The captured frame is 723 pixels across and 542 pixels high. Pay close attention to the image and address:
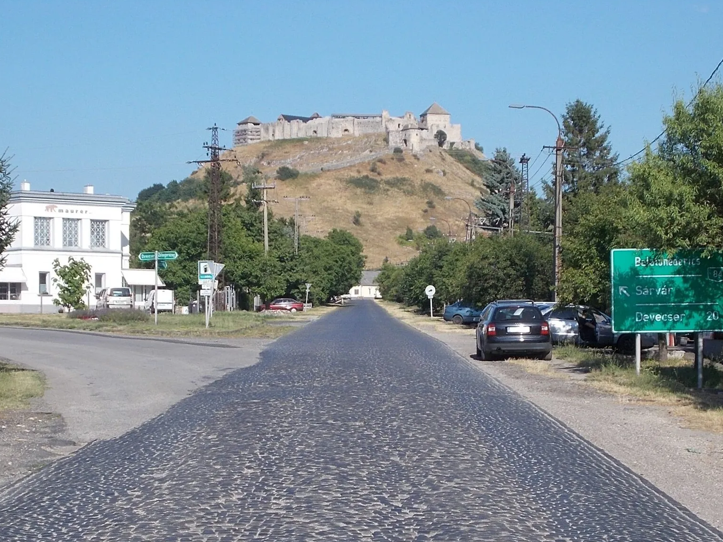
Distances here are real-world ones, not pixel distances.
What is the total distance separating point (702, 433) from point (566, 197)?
45.9m

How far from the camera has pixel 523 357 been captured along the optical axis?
2762 cm

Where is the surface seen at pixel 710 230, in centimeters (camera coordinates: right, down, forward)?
(659, -76, 1785)

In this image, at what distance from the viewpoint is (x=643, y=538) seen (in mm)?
7155

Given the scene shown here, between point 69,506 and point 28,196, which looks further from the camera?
point 28,196

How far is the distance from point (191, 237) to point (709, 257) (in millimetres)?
59769

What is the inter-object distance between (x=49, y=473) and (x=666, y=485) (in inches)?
253

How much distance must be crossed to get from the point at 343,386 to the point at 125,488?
9.40m

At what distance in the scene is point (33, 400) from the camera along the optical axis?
17.0 meters

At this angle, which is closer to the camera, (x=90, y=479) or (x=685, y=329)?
(x=90, y=479)

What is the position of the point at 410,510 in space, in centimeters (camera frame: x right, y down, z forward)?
(41, 200, 796)

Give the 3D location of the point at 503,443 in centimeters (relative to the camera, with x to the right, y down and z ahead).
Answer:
(173, 211, 1159)

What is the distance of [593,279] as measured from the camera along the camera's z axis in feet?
85.4

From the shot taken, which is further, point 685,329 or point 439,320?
point 439,320

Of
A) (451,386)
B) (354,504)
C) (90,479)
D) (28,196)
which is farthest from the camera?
(28,196)

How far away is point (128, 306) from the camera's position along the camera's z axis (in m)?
65.3

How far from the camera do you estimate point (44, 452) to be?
11720mm

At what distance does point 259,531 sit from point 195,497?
1479 mm

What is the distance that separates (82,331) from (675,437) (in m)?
35.4

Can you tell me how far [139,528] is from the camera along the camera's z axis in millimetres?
7465

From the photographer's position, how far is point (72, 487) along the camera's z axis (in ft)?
30.5

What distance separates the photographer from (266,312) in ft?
240

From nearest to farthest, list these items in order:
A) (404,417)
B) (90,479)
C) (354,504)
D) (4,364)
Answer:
(354,504)
(90,479)
(404,417)
(4,364)
